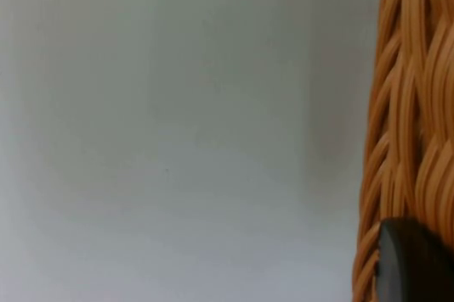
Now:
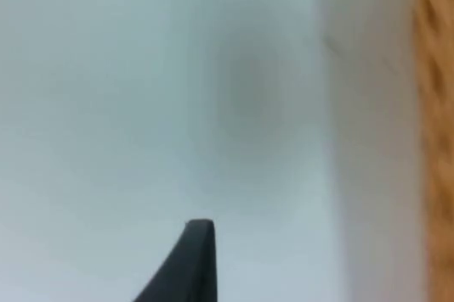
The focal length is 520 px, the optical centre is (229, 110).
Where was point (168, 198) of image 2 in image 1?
[227, 87]
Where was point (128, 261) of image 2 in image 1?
[189, 128]
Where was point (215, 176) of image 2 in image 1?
[263, 77]
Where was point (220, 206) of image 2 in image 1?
[262, 102]
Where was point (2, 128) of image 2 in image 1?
out of view
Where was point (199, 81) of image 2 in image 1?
out of view
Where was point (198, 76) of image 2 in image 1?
out of view
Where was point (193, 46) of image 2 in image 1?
out of view
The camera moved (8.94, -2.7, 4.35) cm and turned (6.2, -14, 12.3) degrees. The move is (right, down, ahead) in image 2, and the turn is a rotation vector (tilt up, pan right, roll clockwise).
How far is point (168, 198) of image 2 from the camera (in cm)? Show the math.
Same point in image 1: (227, 87)
Lens distortion: small
Corrected for the turn = (227, 87) rotated by (-6.2, 14, -12.3) degrees = (357, 130)
Disparity in x = 357 - 168 = 189 px
Pixels from centre = 357 - 229 = 128 px
Depth = (focal length × move right - pixels from centre × move ahead) / disparity = (520 × 8.94 - 128 × 4.35) / 189 = (4648.8 - 556.8) / 189 = 4092 / 189 = 21.7 cm
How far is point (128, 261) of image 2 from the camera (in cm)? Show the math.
Same point in image 1: (189, 128)
Lens distortion: small
Corrected for the turn = (189, 128) rotated by (-6.2, 14, -12.3) degrees = (327, 180)
Disparity in x = 327 - 128 = 199 px
Pixels from centre = 327 - 229 = 98 px
Depth = (focal length × move right - pixels from centre × move ahead) / disparity = (520 × 8.94 - 98 × 4.35) / 199 = (4648.8 - 426.3) / 199 = 4222.5 / 199 = 21.2 cm
